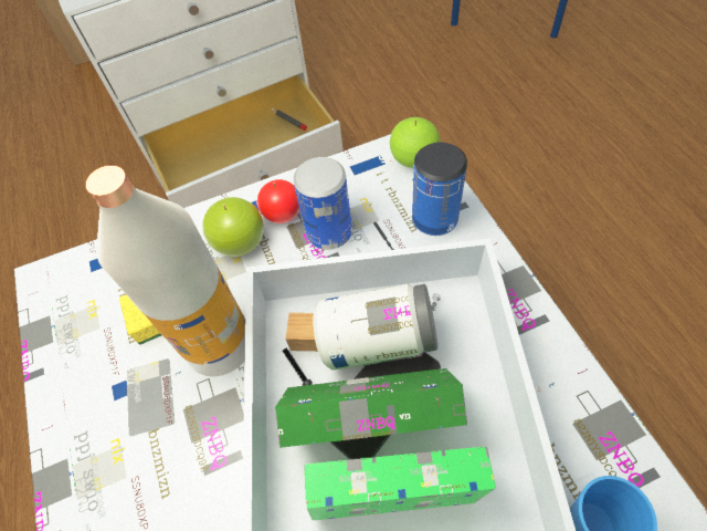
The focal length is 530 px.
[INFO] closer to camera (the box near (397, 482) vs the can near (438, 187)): the box
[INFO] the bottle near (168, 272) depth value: 462mm
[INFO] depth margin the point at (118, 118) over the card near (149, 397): 1261mm
